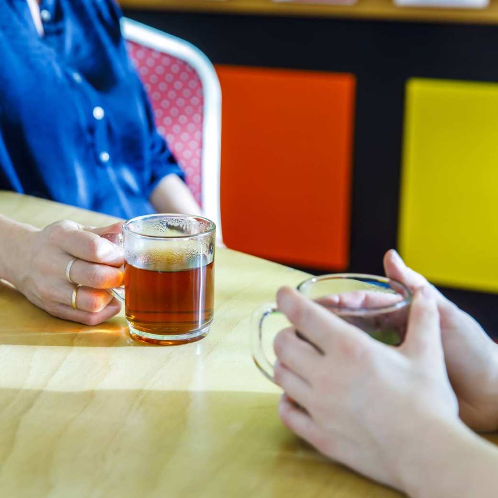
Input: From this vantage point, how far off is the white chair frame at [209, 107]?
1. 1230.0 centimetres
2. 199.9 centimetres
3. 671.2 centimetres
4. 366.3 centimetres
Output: 2
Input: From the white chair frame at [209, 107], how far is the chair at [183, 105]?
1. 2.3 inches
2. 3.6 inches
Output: 1
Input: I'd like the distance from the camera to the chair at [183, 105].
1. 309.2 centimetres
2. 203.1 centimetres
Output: 2
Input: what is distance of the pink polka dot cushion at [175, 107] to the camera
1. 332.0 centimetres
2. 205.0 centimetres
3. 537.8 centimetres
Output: 2
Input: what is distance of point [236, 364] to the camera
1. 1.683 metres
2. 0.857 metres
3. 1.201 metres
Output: 3
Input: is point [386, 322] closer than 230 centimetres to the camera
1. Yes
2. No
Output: 1
